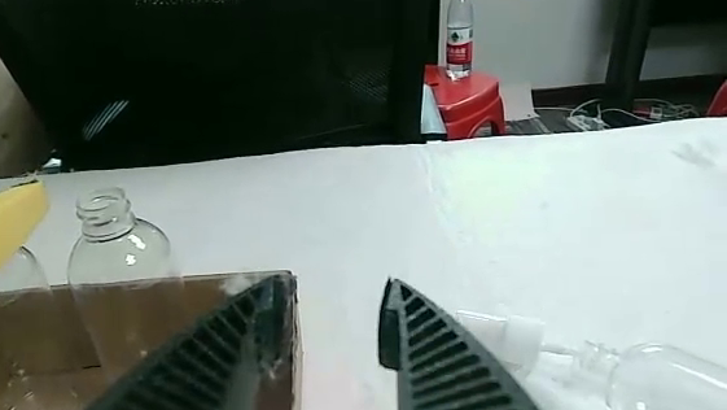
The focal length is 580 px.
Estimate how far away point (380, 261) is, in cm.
36.4
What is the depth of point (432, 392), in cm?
9.8
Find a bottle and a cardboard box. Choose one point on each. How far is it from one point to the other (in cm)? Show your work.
Bottle: pixel (123, 251), depth ≈ 22.8 cm
Cardboard box: pixel (29, 335), depth ≈ 28.0 cm
Offset across the image ≈ 7.7 cm
Depth offset = 28.0 - 22.8 = 5.2 cm
Straight-line distance = sqrt(offset across the image^2 + depth offset^2) = sqrt(7.7^2 + 5.2^2) = 9.3 cm
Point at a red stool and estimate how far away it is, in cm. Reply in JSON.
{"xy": [469, 103], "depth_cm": 145.4}
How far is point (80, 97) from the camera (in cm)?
68.0
